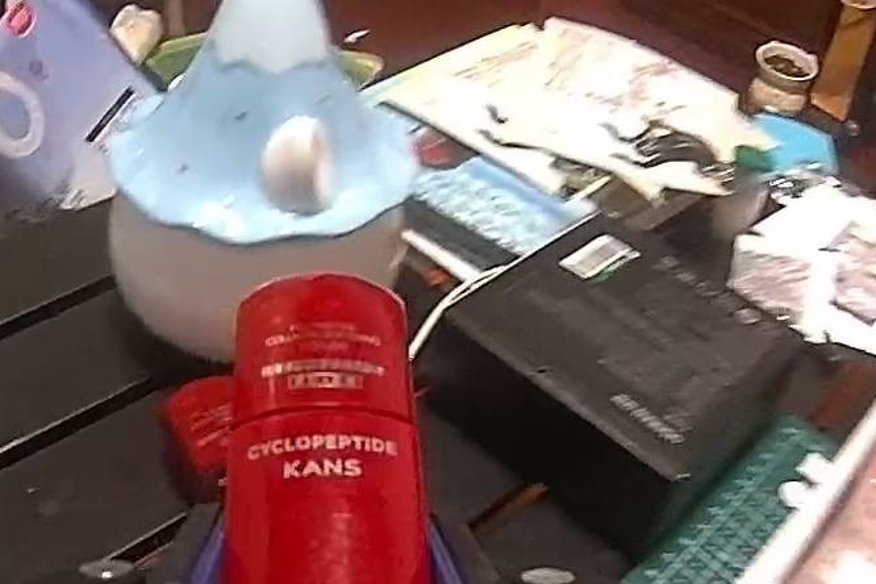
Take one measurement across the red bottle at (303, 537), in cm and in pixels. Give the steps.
Actual span ≈ 2.9 cm
Opposite edges: (222, 537), (436, 537)
Span in the image = 436 - 222 = 214 px
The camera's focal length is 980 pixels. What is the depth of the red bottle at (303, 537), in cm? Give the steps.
Distance from the camera = focal length × actual span / span in the image = 980 × 2.9 / 214 = 13.3 cm
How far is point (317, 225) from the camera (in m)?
0.307
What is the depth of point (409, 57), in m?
1.733
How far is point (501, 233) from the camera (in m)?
0.381
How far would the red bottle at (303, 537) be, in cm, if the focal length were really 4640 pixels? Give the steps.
Distance from the camera = focal length × actual span / span in the image = 4640 × 2.9 / 214 = 62.9 cm
